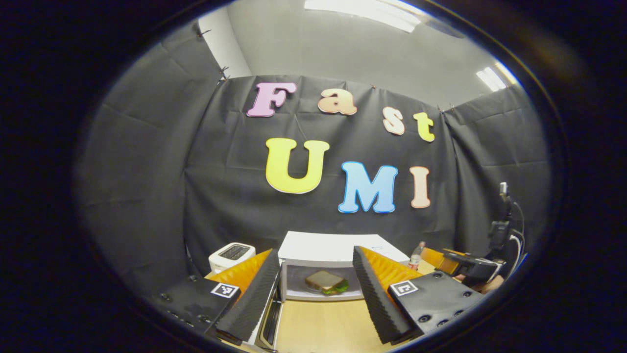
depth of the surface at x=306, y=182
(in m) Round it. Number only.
0.81
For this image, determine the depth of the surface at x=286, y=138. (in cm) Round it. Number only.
86
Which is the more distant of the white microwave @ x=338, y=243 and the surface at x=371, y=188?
surface at x=371, y=188
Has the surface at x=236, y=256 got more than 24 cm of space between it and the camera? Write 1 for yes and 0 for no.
1
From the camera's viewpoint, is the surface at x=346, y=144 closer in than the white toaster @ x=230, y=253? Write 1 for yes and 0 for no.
0
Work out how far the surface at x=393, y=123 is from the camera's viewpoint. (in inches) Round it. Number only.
37
